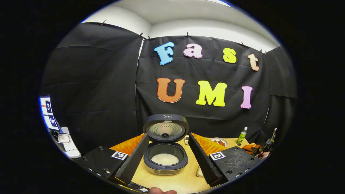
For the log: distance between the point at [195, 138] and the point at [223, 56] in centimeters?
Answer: 103.1 centimetres.
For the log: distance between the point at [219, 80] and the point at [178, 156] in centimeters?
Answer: 86.7 centimetres.
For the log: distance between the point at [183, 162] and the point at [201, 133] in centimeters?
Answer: 64.2 centimetres.
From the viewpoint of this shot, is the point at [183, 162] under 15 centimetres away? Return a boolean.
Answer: False
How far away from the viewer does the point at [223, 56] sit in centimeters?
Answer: 74.6 centimetres.
